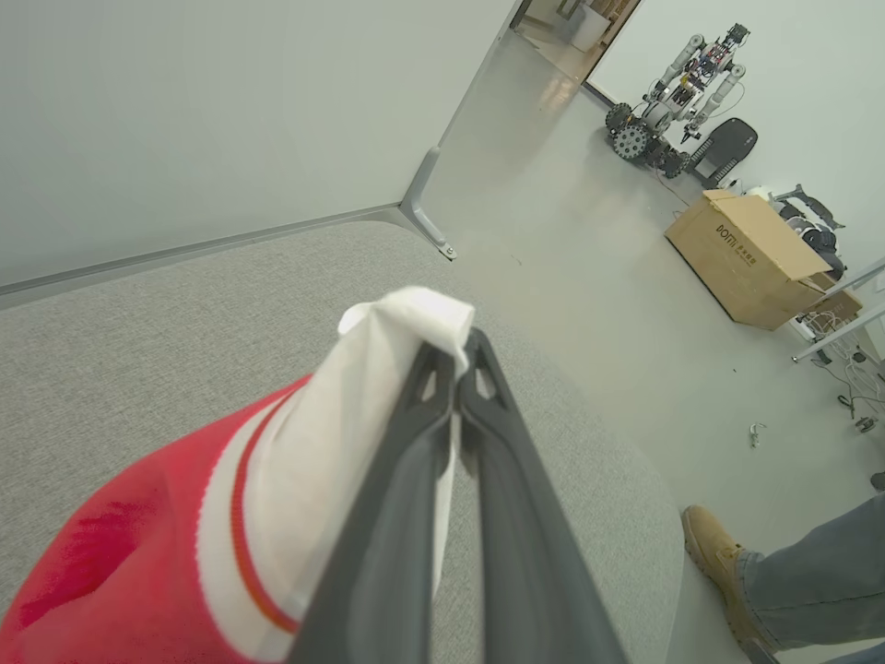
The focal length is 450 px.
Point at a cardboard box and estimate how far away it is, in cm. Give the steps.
Position in the image: (755, 264)
Edge pixels: (694, 204), (800, 312)
Apparent span = sqrt((800 - 694)**2 + (312 - 204)**2) = 151 px
Real span ~ 66.5 cm
Depth = focal length * real span / apparent span = 450 * 66.5 / 151 = 198.2 cm
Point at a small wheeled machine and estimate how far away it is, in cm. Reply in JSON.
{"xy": [677, 100], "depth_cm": 288.8}
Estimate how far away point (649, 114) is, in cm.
291.5
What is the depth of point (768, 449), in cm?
138.0
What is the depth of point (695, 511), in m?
0.954
